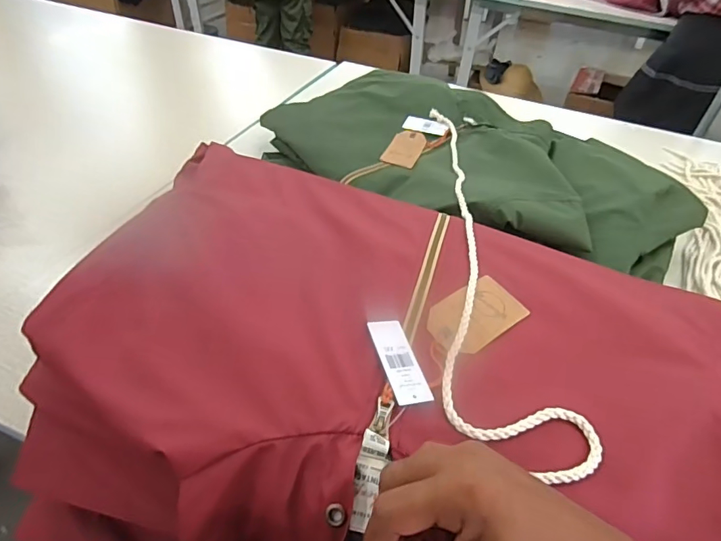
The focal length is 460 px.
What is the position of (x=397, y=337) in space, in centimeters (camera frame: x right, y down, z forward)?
(3.3, 5.9, 40.2)

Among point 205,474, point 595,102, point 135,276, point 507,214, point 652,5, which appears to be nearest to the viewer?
point 205,474

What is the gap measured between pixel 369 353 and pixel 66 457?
260 millimetres

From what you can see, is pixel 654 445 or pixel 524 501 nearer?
pixel 524 501

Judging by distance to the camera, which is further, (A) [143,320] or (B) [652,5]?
(B) [652,5]

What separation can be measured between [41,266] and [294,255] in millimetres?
449

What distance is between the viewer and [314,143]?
32.33 inches

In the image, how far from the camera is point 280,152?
0.842 m

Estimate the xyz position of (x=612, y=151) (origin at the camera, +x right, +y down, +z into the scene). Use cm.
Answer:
(44.0, -20.9, 78.4)

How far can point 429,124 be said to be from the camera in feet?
2.669

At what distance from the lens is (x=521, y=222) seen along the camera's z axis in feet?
1.896

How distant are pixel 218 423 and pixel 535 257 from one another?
35.6 centimetres

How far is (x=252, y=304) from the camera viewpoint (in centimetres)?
40.0

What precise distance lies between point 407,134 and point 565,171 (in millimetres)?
273

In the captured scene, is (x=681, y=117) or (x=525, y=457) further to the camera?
(x=681, y=117)

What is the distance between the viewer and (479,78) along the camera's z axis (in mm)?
2463

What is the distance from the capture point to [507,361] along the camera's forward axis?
39.7 centimetres

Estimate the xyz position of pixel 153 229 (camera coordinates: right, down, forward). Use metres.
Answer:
(-0.196, -0.039, 0.441)

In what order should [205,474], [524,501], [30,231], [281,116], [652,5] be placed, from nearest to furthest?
[524,501], [205,474], [30,231], [281,116], [652,5]

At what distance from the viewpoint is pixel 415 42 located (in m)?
2.398

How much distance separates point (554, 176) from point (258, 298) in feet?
1.691

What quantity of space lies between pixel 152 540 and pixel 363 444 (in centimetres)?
22.1

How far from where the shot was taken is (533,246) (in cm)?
50.8
